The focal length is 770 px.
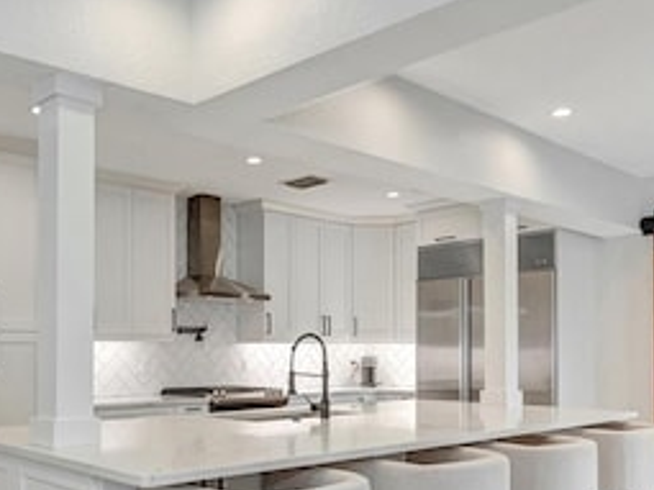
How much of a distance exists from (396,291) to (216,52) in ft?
15.4

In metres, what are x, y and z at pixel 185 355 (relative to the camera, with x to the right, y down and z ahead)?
(-1.21, 0.94, 6.35)

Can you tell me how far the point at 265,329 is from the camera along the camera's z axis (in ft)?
21.6

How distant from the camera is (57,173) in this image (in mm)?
2670

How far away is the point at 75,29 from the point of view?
2609mm

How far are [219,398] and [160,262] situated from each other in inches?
43.5

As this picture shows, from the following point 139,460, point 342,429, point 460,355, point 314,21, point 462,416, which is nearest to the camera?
point 139,460

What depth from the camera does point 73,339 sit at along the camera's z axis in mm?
2610

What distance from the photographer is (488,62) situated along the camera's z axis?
3.79 metres

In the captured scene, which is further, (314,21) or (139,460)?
(314,21)

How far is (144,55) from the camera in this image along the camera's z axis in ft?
9.31

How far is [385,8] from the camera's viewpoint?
242 centimetres

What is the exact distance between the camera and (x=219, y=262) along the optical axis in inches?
253

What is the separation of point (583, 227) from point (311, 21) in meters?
3.90

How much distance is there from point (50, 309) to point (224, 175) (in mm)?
3078

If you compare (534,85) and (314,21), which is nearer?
(314,21)

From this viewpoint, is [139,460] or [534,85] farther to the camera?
[534,85]

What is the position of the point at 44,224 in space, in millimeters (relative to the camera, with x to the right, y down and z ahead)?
(-1022, -72, 2694)

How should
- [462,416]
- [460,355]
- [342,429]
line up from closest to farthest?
[342,429] < [462,416] < [460,355]

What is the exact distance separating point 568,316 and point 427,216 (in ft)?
4.69

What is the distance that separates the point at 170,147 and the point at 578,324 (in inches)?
136

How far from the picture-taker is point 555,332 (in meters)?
5.93

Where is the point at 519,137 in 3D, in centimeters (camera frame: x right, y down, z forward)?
(111, -61, 485)
